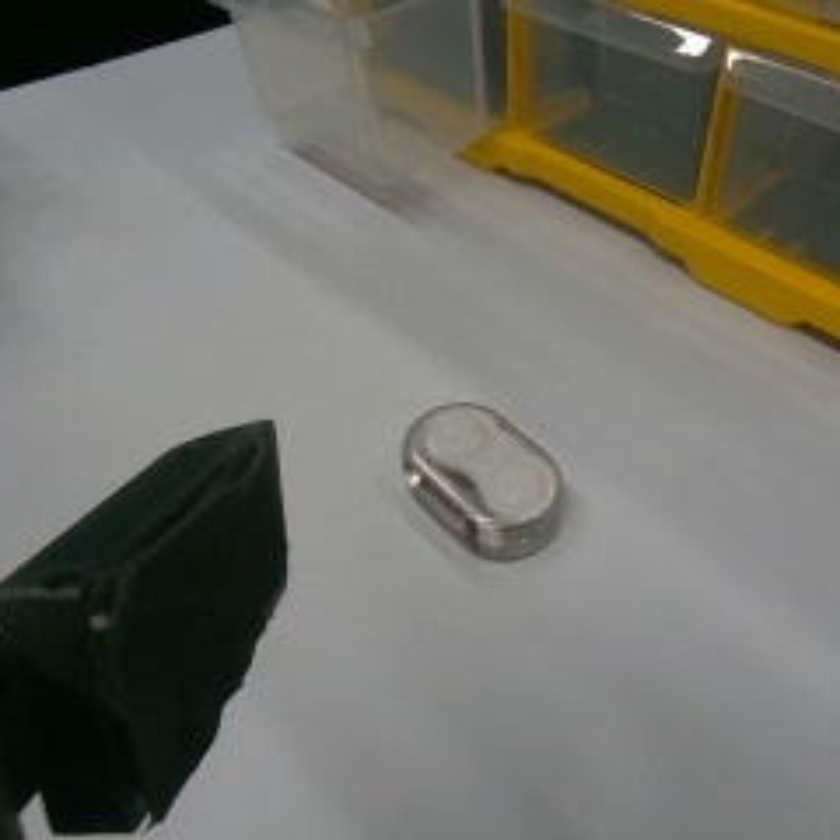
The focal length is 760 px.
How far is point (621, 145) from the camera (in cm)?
36.9
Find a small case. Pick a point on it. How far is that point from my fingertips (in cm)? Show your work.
Where the fingertips would meet: pixel (594, 463), depth ≈ 11.2 cm
Small case: pixel (481, 481), depth ≈ 26.0 cm
Ahead = object depth − fingertip depth = 26.0 − 11.2 = 14.8 cm
Right of the fingertips ≈ -2.7 cm
Down from the fingertips ≈ 1.5 cm
Total distance = √(ahead² + right² + down²) = √(14.8² + (-2.7)² + 1.5²) = 15.1 cm
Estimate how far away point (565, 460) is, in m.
0.29
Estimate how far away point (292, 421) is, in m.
0.30
